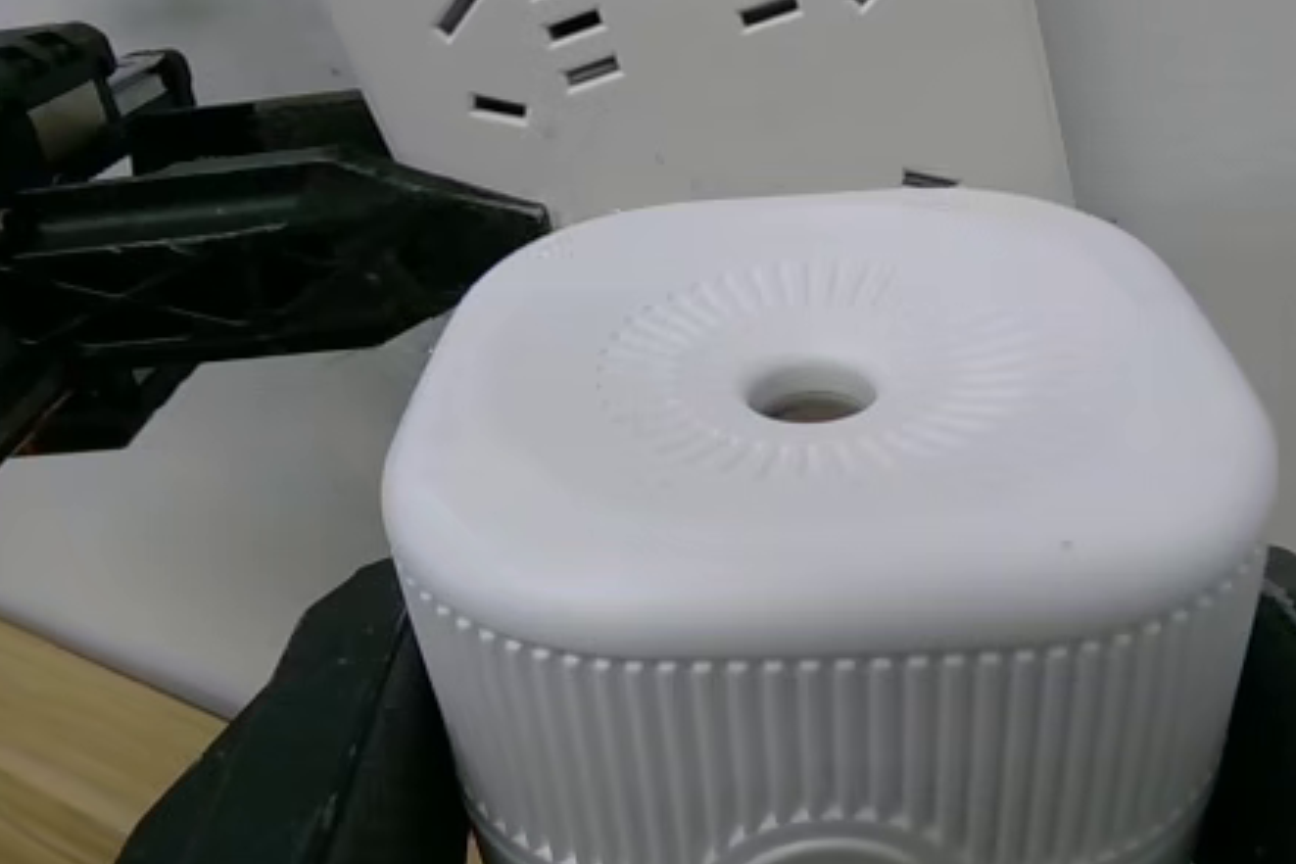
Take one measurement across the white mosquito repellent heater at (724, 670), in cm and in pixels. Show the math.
Physical span ≈ 5.0 cm
Endpoints: (430, 670), (1238, 670)
Span in the image = 1238 - 430 = 808 px
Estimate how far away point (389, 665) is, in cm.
7.4
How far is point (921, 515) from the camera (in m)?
0.063
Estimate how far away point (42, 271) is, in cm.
15.5
